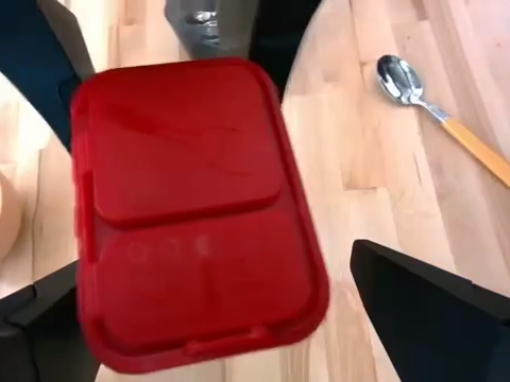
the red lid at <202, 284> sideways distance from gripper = 1.1 cm to the left
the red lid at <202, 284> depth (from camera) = 6.1 cm
